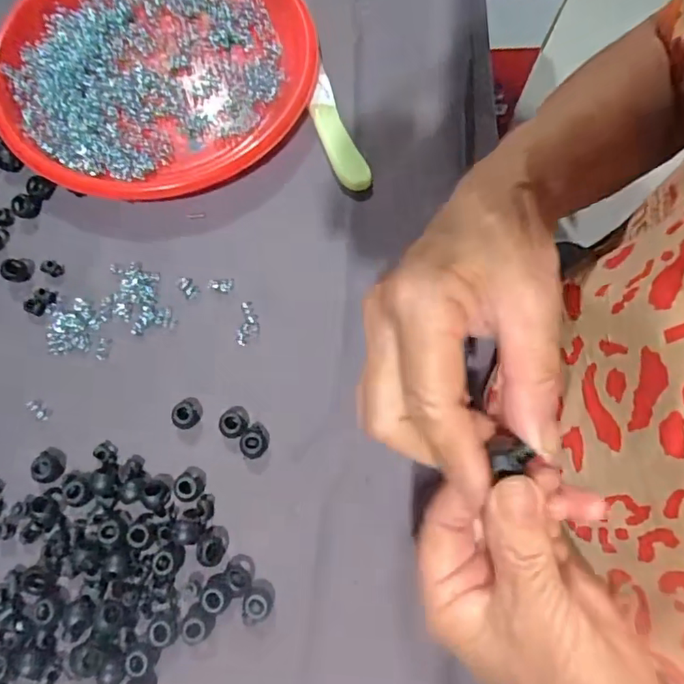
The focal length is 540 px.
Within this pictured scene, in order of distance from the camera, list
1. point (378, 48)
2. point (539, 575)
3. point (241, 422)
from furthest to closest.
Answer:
point (378, 48) > point (241, 422) > point (539, 575)

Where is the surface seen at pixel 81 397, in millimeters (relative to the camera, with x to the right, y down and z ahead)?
(-157, 34, 318)

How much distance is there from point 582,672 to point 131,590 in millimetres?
214

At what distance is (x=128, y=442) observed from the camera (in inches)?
12.30

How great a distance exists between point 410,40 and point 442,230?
2.368 ft

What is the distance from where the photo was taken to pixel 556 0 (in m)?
0.732

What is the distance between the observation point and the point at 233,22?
401 millimetres

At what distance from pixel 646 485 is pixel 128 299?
29.5cm

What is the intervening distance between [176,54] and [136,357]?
0.235 metres

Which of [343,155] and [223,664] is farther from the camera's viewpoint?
[343,155]

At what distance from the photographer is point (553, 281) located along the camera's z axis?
0.671ft

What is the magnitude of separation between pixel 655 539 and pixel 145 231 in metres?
0.327

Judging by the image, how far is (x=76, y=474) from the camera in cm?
30.4

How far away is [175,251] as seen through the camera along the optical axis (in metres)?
0.354

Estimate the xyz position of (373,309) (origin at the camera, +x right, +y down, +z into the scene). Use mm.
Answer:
(12, -12, 207)

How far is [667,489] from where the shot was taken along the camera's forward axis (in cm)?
22.9

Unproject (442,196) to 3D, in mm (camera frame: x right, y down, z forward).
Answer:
(65, -96, 359)

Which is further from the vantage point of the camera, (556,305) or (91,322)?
(91,322)

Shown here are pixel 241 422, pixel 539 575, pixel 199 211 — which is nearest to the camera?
pixel 539 575

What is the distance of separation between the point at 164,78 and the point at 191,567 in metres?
0.333

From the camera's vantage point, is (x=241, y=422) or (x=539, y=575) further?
(x=241, y=422)

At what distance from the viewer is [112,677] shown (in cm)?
26.5

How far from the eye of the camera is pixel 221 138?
0.373m
